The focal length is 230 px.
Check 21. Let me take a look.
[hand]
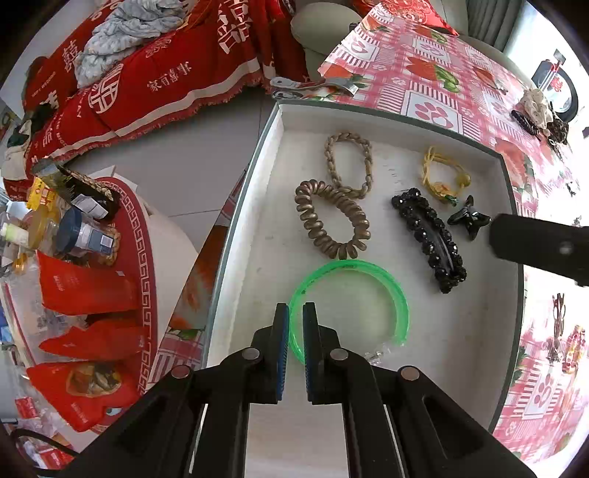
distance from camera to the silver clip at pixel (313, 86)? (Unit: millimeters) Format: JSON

{"answer_mm": 210}

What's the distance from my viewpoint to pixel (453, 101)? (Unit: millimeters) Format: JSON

{"answer_mm": 191}

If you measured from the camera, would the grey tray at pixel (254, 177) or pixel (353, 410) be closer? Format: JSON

{"answer": "pixel (353, 410)"}

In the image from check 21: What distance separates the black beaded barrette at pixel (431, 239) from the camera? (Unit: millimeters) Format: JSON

{"answer_mm": 141}

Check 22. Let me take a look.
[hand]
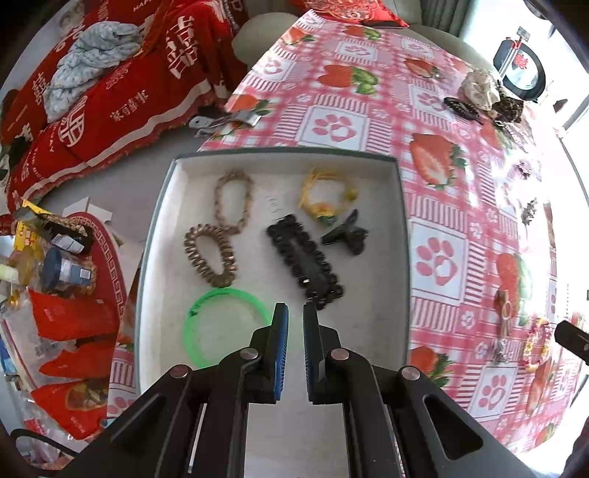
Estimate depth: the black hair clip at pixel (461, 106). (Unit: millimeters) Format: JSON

{"answer_mm": 225}

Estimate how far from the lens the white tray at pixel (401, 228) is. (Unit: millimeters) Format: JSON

{"answer_mm": 163}

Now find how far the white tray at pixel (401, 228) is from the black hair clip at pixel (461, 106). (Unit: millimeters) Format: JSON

{"answer_mm": 273}

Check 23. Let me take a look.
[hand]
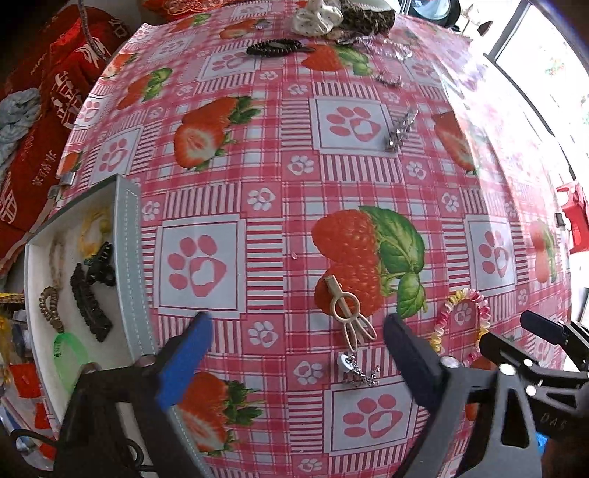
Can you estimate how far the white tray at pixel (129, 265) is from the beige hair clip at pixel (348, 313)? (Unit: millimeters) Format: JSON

{"answer_mm": 159}

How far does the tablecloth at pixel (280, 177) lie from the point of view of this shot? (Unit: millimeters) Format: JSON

{"answer_mm": 164}

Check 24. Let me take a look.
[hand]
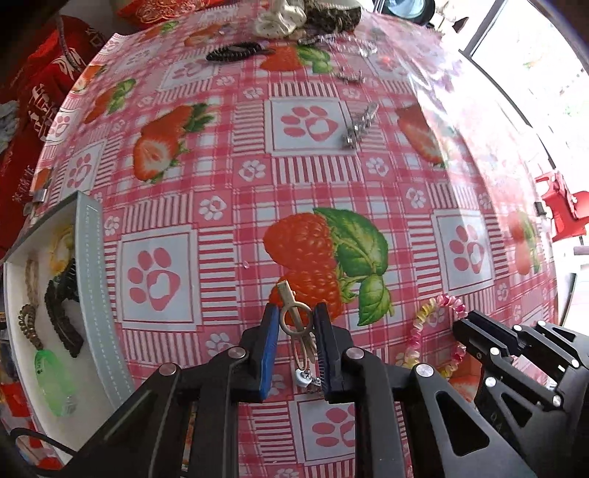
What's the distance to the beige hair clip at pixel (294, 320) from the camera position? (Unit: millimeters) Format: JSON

{"answer_mm": 135}

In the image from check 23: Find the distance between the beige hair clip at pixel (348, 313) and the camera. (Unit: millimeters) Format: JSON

{"answer_mm": 144}

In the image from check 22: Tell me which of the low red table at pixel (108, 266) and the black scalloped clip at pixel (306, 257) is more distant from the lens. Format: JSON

{"answer": "low red table"}

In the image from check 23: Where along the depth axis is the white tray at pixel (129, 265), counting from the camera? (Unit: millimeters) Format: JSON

{"answer_mm": 132}

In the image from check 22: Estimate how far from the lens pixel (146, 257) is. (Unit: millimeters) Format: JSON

{"answer_mm": 162}

